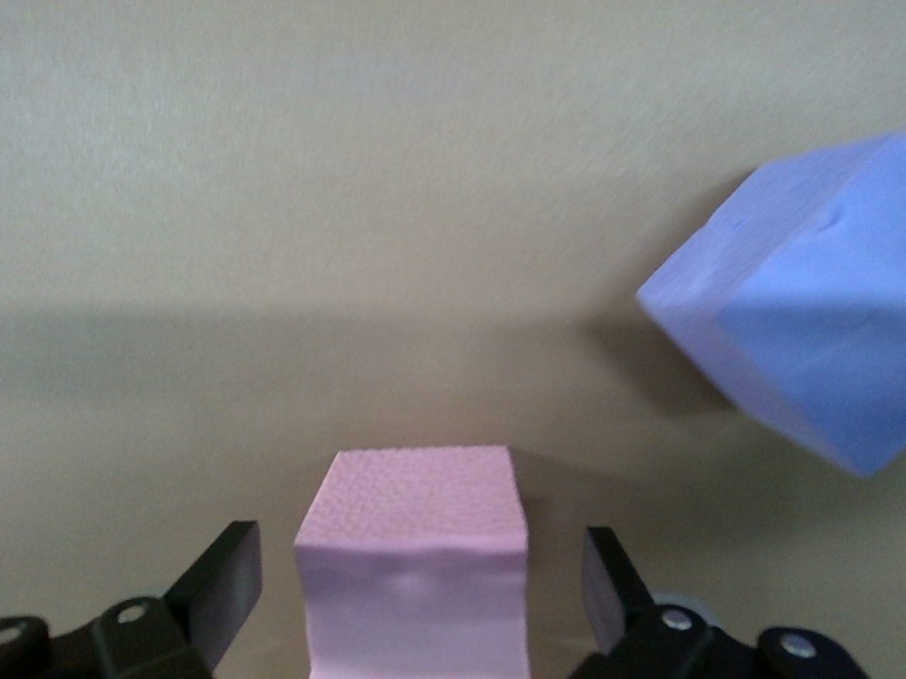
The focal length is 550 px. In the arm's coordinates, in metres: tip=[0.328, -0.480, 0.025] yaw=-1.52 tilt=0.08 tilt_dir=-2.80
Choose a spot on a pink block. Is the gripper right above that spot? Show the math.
Pink block: at (418, 559)
Spot straight below the gripper: (423, 552)
Gap right in the image ≈ 0.001 m
Gap up in the image ≈ 0.015 m
Image right, in the arm's axes = (cos(yaw), sin(yaw)) = (cos(-1.52), sin(-1.52)) = (0.051, -0.999)
Image up, in the arm's axes = (-sin(yaw), cos(yaw)) = (0.999, 0.051)
Move = gap right × image right + gap up × image up = 0.001 × (0.051, -0.999) + 0.015 × (0.999, 0.051) = (0.015, 0.000) m
New position = tip + move = (0.328, -0.480) + (0.015, 0.000) = (0.343, -0.480) m
Distance to move = √(0.015² + 0.000²) = 0.015 m
Lined up (within 0.02 m)? 0.015 < 0.02, so yes
